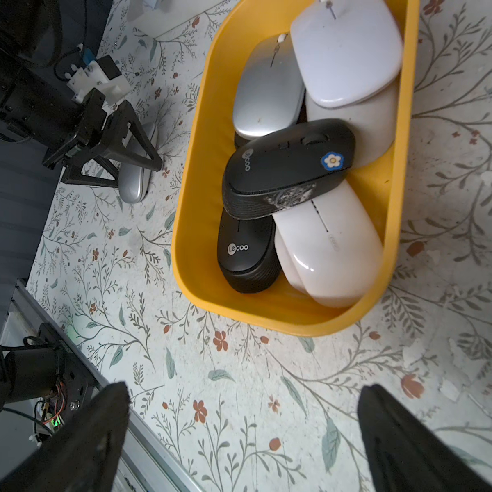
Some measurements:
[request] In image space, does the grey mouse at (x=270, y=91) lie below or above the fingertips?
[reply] above
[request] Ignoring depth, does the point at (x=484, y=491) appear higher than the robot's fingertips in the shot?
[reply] no
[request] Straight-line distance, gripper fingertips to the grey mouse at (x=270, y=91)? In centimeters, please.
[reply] 20.2cm
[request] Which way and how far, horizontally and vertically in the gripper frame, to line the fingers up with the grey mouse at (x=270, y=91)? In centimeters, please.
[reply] 1.7cm to the right and 8.9cm up
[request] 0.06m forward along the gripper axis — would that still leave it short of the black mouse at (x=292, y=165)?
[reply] yes
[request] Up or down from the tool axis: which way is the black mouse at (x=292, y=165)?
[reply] up
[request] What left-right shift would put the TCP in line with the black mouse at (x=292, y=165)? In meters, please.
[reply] 0.027m to the right
